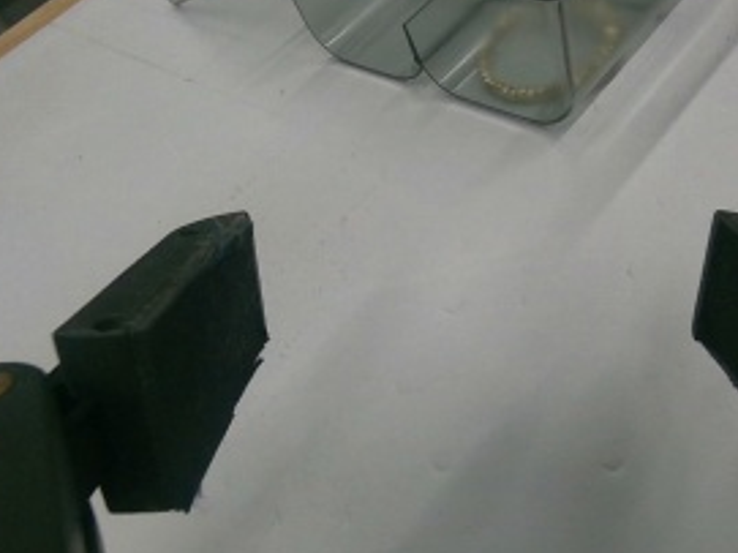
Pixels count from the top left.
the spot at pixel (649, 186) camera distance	5.9 inches
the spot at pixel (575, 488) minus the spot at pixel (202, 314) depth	1.1 inches
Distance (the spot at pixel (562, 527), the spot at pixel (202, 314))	3.1 inches
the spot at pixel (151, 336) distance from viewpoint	2.9 inches
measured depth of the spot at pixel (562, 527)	4.4 inches
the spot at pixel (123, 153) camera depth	9.9 inches
